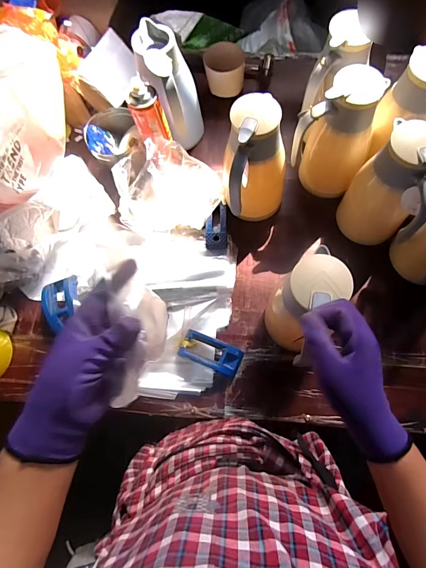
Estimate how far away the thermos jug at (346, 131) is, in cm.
66.1
